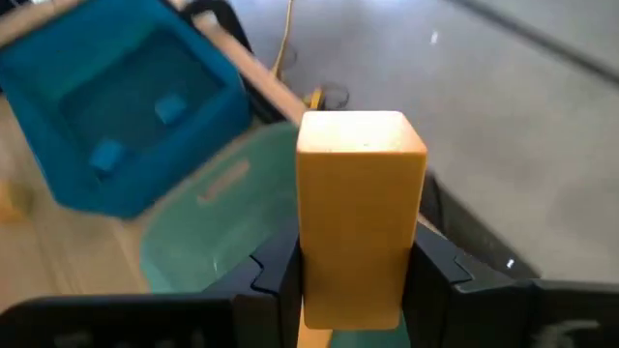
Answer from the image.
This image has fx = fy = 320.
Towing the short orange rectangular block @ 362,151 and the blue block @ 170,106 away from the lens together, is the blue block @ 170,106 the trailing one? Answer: no
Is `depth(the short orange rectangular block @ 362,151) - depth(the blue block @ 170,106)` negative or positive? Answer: negative
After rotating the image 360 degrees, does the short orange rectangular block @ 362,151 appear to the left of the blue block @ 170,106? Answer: no
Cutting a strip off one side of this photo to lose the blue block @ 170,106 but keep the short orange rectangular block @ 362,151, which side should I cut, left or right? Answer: left
